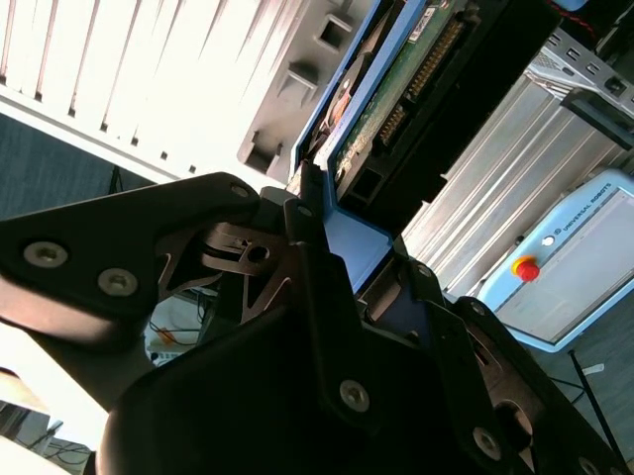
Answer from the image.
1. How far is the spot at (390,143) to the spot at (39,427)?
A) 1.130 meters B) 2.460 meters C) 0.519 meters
B
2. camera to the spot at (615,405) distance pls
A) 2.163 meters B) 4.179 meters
A
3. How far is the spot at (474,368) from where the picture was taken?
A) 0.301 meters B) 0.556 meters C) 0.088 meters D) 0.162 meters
C
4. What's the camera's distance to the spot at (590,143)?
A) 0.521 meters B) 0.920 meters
A
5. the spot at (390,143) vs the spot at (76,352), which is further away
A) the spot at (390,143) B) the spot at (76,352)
A
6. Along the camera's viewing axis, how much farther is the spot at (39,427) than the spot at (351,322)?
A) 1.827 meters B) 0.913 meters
A
